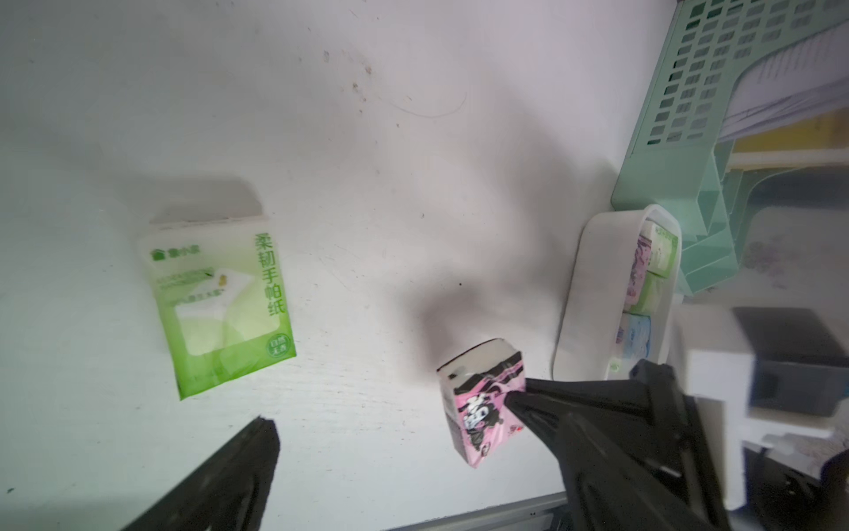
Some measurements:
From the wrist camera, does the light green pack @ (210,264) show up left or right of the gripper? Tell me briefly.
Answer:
Going by the photo, left.
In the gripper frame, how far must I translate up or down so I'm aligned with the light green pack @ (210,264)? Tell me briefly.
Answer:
Target offset 0.026 metres up.
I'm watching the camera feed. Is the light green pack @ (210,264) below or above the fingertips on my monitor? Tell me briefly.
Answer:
The light green pack @ (210,264) appears above the fingertips in the picture.
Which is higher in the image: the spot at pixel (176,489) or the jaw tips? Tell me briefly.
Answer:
In the image, the jaw tips appear higher than the spot at pixel (176,489).
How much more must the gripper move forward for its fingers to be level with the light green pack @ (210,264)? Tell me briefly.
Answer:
It's 0.058 metres.
